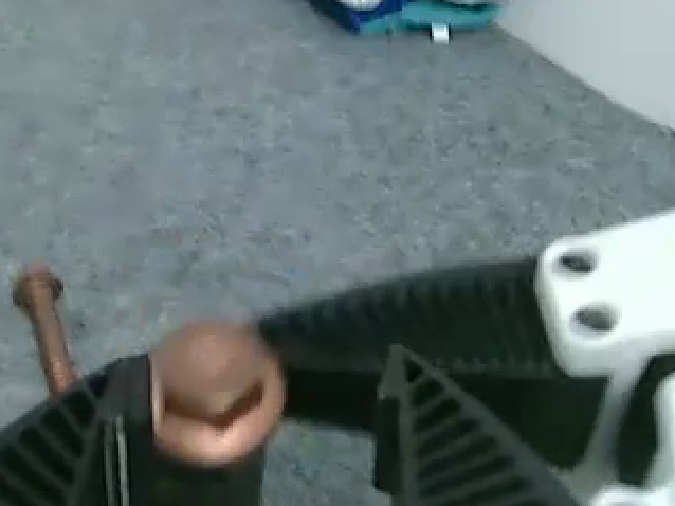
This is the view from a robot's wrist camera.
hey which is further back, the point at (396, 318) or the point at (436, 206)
The point at (436, 206).
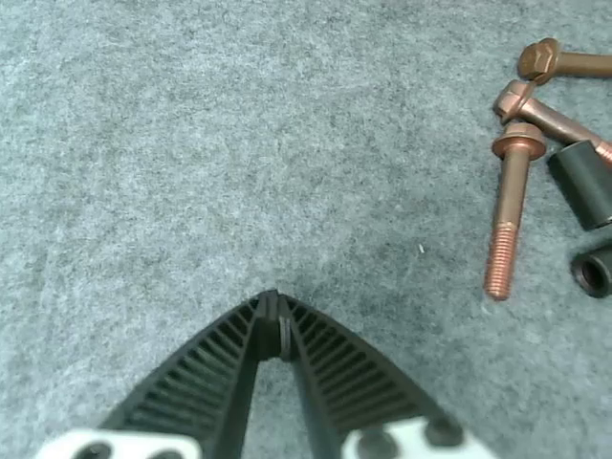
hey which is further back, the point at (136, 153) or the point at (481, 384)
The point at (136, 153).
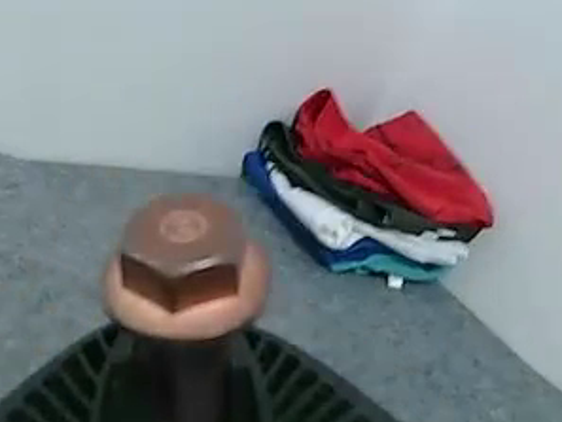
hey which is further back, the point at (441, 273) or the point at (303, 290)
The point at (441, 273).
